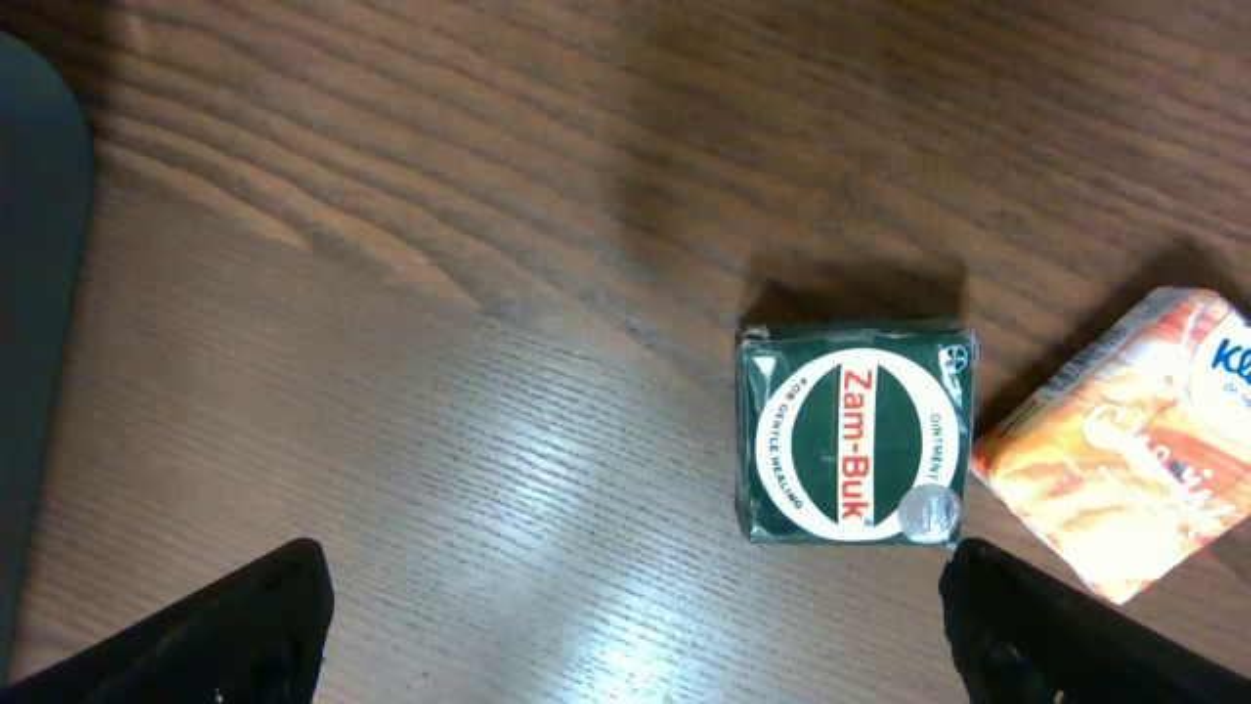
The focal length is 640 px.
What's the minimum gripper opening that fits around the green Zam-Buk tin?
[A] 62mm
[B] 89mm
[A] 62mm
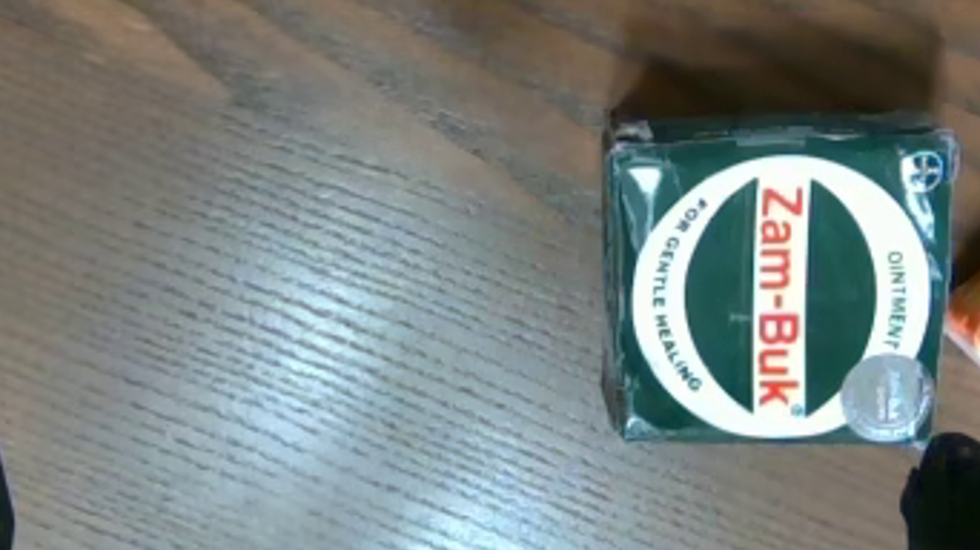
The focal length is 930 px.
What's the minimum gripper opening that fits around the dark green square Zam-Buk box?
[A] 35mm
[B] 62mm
[B] 62mm
